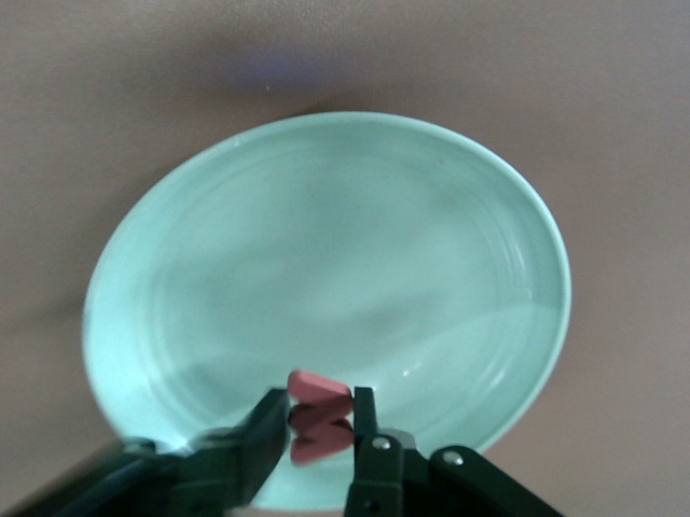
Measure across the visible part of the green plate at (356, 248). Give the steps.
Real span ≈ 18.1 cm
Edge pixels: (93, 276), (569, 287)
Span in the image = √((569 − 93)² + (287 − 276)²) = 476 px
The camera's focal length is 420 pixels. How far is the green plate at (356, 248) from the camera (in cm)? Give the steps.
Distance from the camera = focal length × real span / span in the image = 420 × 18.1 / 476 = 16.0 cm
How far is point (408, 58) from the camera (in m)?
0.148
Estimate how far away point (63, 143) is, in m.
0.145
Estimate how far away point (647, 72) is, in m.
0.162
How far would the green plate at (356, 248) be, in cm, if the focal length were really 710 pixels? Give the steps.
Distance from the camera = focal length × real span / span in the image = 710 × 18.1 / 476 = 27.0 cm
